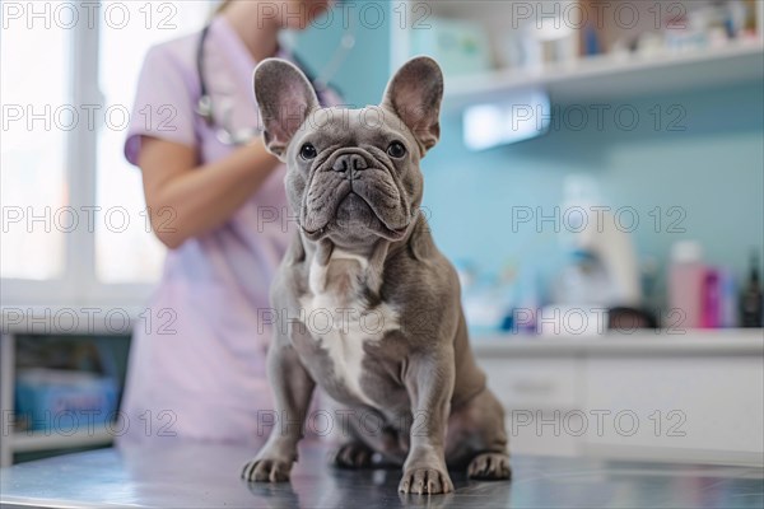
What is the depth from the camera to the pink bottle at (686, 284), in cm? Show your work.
Edges: (690, 239), (681, 329)
Physical span across the line of sight ≈ 22.0 cm
Span in the image = √((690 - 681)² + (329 - 239)²) = 90 px
Focal length ≈ 930 px
Distance from the camera = focal length × physical span / span in the image = 930 × 22.0 / 90 = 227.3 cm
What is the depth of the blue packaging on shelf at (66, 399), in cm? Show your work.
Edges: (14, 399), (118, 399)
Physical span across the line of sight ≈ 25.2 cm
Span in the image = 118 - 14 = 104 px
Distance from the camera = focal length × physical span / span in the image = 930 × 25.2 / 104 = 225.3 cm
